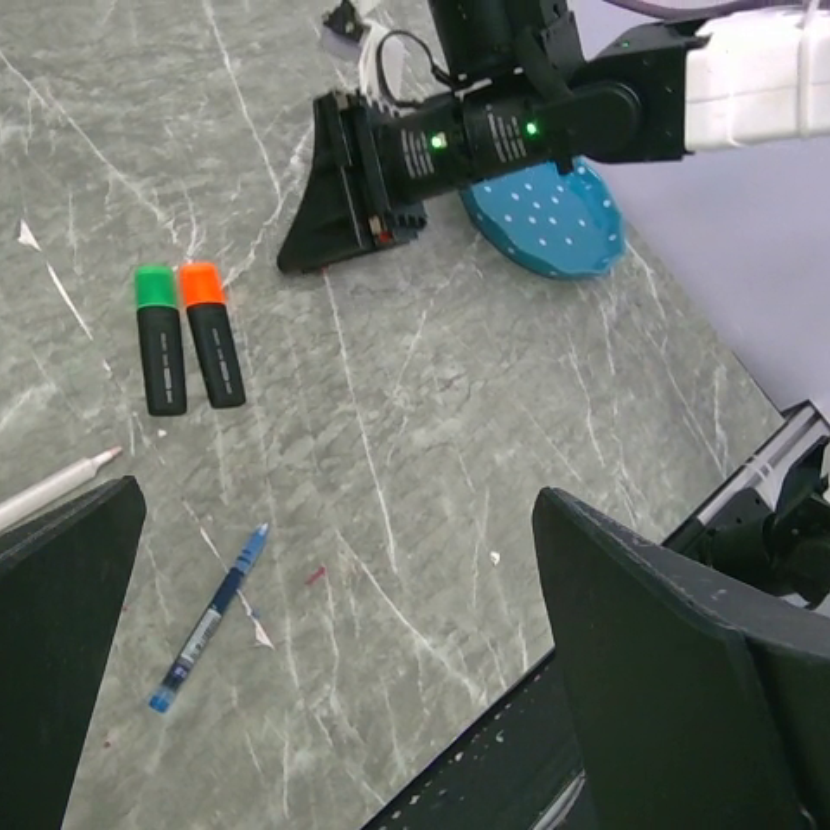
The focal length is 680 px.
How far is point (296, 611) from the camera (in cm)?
40.7
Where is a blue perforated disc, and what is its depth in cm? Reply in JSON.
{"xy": [549, 217], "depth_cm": 67.9}
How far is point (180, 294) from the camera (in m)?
0.47
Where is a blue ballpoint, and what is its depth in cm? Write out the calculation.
Position in the image: (211, 619)
Edges: (156, 709), (267, 526)
Apparent span = sqrt((267 - 156)^2 + (709 - 526)^2) = 214 px
Real span: about 11.8 cm
Distance = focal length * real span / apparent span = 680 * 11.8 / 214 = 37.5 cm
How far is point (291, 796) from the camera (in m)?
0.36
